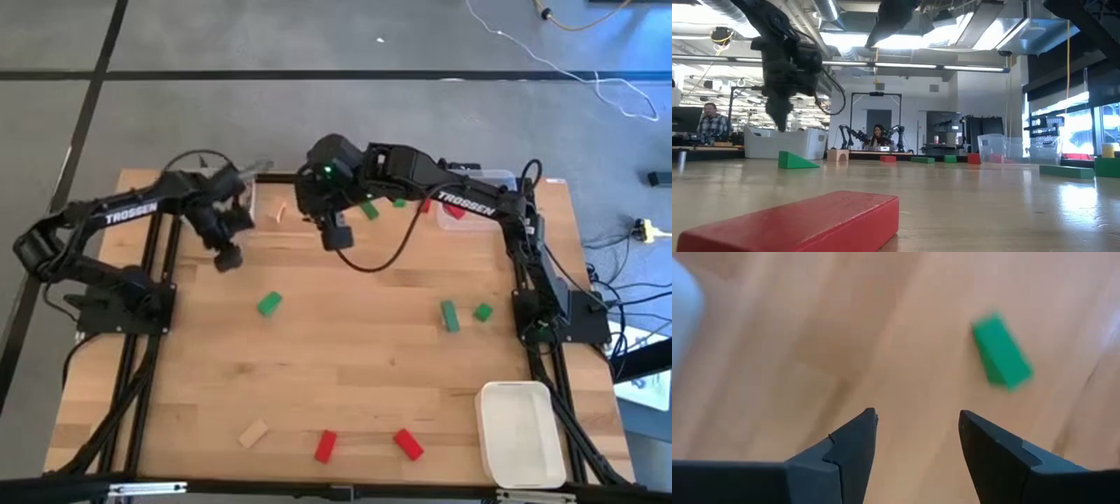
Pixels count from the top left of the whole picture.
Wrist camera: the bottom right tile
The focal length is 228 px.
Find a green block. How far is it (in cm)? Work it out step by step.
Position in the image: (1001, 359)
Edge pixels: (977, 321), (1018, 386)
Span in pixels = √((1018 − 977)² + (386 − 321)²) = 77 px
True span ≈ 6.6 cm
Depth = focal length × true span ÷ span in pixels = 228 × 6.6 ÷ 77 = 19.5 cm
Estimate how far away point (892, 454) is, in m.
0.19
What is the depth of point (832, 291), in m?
0.16
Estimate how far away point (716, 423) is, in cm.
14.7
